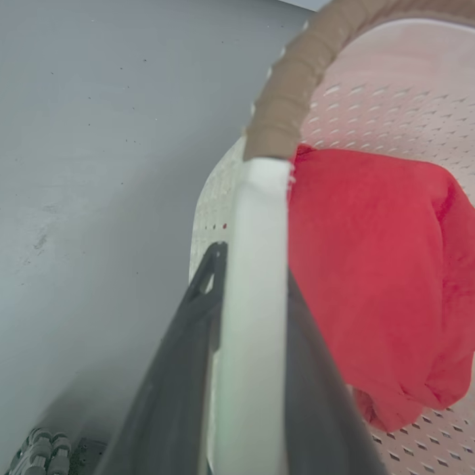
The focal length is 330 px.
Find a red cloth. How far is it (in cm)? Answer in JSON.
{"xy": [402, 267], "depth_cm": 21.2}
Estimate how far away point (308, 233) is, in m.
0.21
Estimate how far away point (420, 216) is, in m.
0.21
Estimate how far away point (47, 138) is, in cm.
24.2
